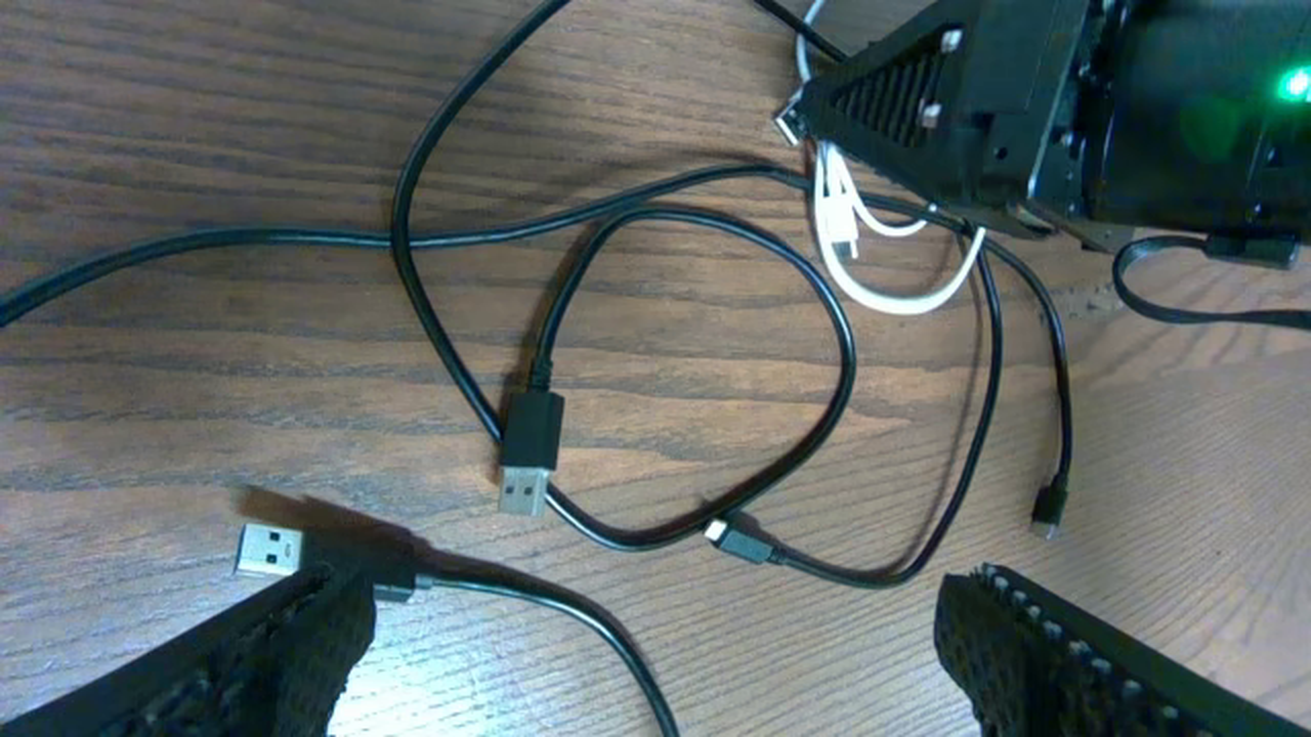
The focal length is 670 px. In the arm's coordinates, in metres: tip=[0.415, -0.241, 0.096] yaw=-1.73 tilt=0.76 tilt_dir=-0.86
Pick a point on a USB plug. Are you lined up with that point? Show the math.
USB plug: pixel (529, 443)
Where the gripper would land if lowered straight down: (462, 522)
Gap right in the image: about 0.015 m
Gap up in the image: about 0.022 m
Image right, in the arm's axes = (cos(yaw), sin(yaw)) = (cos(-1.73), sin(-1.73)) = (-0.159, -0.987)
Image up, in the arm's axes = (-sin(yaw), cos(yaw)) = (0.987, -0.159)
Move = gap right * image right + gap up * image up = 0.015 * (-0.159, -0.987) + 0.022 * (0.987, -0.159) = (0.019, -0.018) m
Goal = tip + move = (0.415, -0.241) + (0.019, -0.018) = (0.434, -0.259) m
Length of the move = sqrt(0.019^2 + (-0.018)^2) = 0.026 m
Lined up (within 0.02 m)? 0.026 >= 0.02, so no
